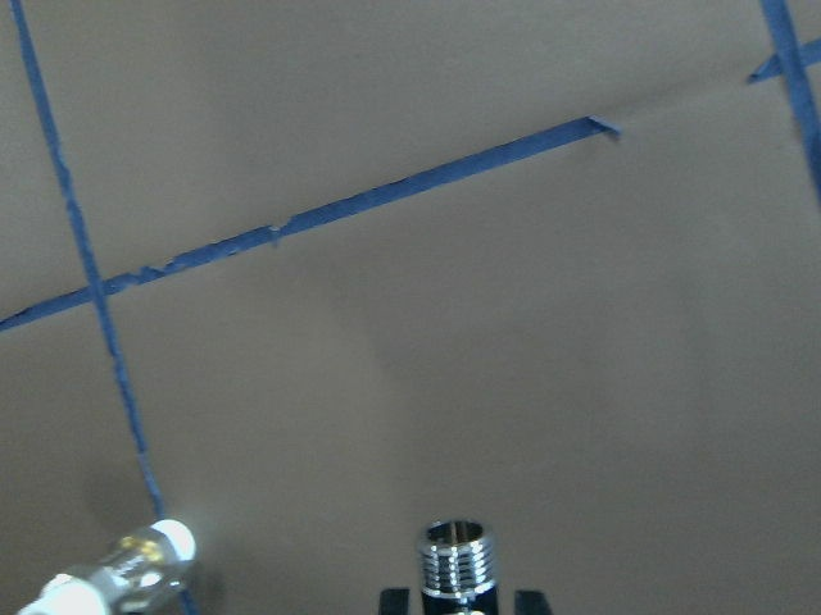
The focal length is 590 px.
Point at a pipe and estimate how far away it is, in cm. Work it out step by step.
Location: (456, 559)
Edge pixels: (419, 570), (494, 566)
Span in pixels = sqrt((494 - 419)**2 + (570 - 566)**2) = 75 px
Physical span ~ 2.2 cm
Depth = focal length * physical span / span in pixels = 590 * 2.2 / 75 = 17.3 cm
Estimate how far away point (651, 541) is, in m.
0.297
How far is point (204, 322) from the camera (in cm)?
35.1
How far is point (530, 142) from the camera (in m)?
0.299
